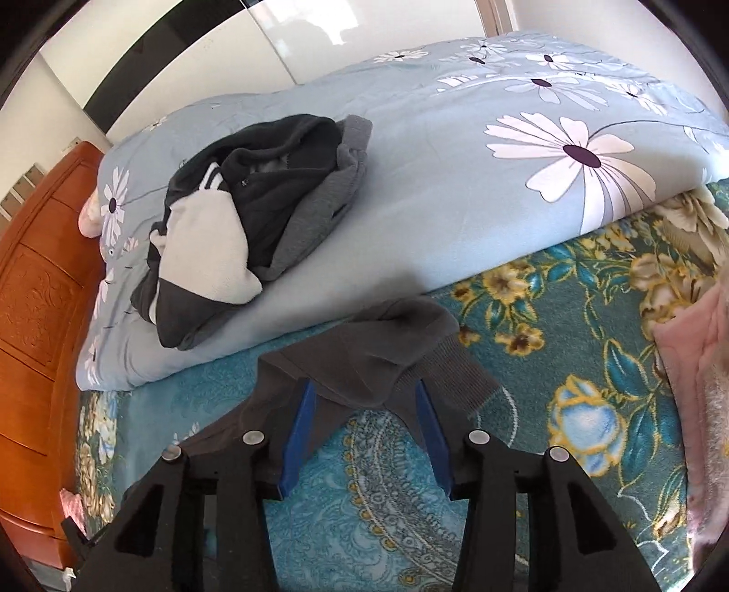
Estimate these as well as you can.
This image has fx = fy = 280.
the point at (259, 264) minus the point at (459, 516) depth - 11 cm
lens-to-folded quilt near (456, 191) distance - 25 cm
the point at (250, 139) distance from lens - 26 cm
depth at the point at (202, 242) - 25 cm
